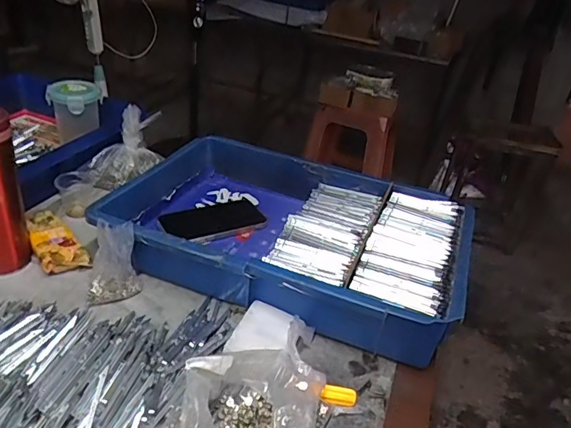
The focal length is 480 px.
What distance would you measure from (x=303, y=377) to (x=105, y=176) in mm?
463

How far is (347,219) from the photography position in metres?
0.64

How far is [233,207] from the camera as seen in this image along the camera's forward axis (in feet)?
2.35

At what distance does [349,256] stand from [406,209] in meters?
0.12

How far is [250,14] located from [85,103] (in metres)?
1.23

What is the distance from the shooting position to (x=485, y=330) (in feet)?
4.70

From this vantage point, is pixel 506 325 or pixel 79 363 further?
pixel 506 325

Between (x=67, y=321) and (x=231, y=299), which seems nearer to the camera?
(x=67, y=321)

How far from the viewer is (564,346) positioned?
1.35 m

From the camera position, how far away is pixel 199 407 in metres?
0.36

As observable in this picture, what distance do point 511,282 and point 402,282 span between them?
4.636 ft

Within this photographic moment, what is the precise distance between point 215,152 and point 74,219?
235mm

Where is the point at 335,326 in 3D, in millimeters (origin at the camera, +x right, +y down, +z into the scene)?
(53, 118, 501)

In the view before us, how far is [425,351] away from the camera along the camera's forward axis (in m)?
0.48

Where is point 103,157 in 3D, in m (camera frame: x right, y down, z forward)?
(-0.278, -0.086, 0.732)

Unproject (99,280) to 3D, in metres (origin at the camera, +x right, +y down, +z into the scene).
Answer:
(-0.206, 0.073, 0.529)

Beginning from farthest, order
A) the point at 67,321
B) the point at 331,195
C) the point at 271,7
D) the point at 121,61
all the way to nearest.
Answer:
1. the point at 121,61
2. the point at 271,7
3. the point at 331,195
4. the point at 67,321

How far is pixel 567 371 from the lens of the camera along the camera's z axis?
4.150 ft

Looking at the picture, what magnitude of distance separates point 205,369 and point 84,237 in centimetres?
34.6

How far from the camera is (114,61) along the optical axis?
80.39 inches

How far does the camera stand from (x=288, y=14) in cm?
175.0

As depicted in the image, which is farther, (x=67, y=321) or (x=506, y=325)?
(x=506, y=325)

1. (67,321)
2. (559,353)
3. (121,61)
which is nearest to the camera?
(67,321)
